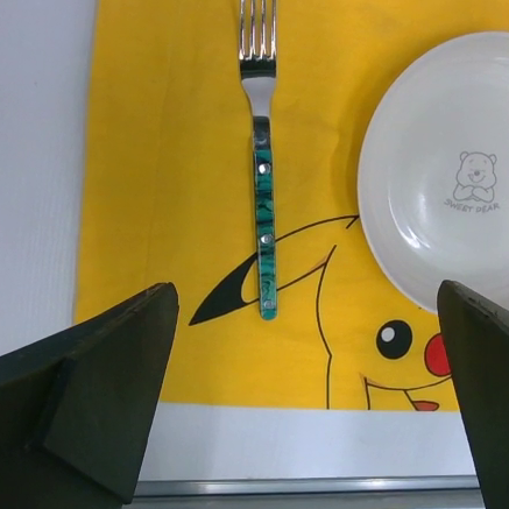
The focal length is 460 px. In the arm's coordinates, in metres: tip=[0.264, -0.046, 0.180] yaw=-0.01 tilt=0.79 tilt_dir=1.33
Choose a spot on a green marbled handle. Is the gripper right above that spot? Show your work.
Green marbled handle: at (262, 163)
Where the gripper would land: (256, 239)
Offset right in the picture ~ 0.006 m
Offset up in the picture ~ 0.049 m
Picture right, in the arm's axes = (cos(yaw), sin(yaw)) = (cos(-0.01), sin(-0.01)) = (1.000, -0.010)
Picture up, in the arm's axes = (-sin(yaw), cos(yaw)) = (0.010, 1.000)
Move = offset right * picture right + offset up * picture up = 0.006 * (1.000, -0.010) + 0.049 * (0.010, 1.000) = (0.006, 0.049) m
Goal = tip + move = (0.264, -0.046) + (0.006, 0.049) = (0.270, 0.003) m
Length of the move = sqrt(0.006**2 + 0.049**2) = 0.049 m
Lined up (within 0.02 m)? 0.049 >= 0.02, so no
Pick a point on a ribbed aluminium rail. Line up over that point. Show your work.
Ribbed aluminium rail: at (309, 488)
Where the gripper would land: (256, 239)
Offset right in the picture ~ 0.039 m
Offset up in the picture ~ -0.197 m
Picture right, in the arm's axes = (cos(yaw), sin(yaw)) = (cos(-0.01), sin(-0.01)) = (1.000, -0.010)
Picture up, in the arm's axes = (-sin(yaw), cos(yaw)) = (0.010, 1.000)
Move = offset right * picture right + offset up * picture up = 0.039 * (1.000, -0.010) + (-0.197) * (0.010, 1.000) = (0.037, -0.197) m
Goal = tip + move = (0.264, -0.046) + (0.037, -0.197) = (0.301, -0.243) m
Length of the move = sqrt(0.037**2 + (-0.197)**2) = 0.200 m
Lined up before the move (within 0.02 m)? 0.200 >= 0.02, so no
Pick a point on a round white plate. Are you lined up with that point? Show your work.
Round white plate: at (438, 221)
Where the gripper would land: (256, 239)
Offset right in the picture ~ 0.133 m
Offset up in the picture ~ 0.008 m
Picture right, in the arm's axes = (cos(yaw), sin(yaw)) = (cos(-0.01), sin(-0.01)) = (1.000, -0.010)
Picture up, in the arm's axes = (-sin(yaw), cos(yaw)) = (0.010, 1.000)
Move = offset right * picture right + offset up * picture up = 0.133 * (1.000, -0.010) + 0.008 * (0.010, 1.000) = (0.133, 0.007) m
Goal = tip + move = (0.264, -0.046) + (0.133, 0.007) = (0.397, -0.039) m
Length of the move = sqrt(0.133**2 + 0.007**2) = 0.133 m
Lined up (within 0.02 m)? 0.133 >= 0.02, so no
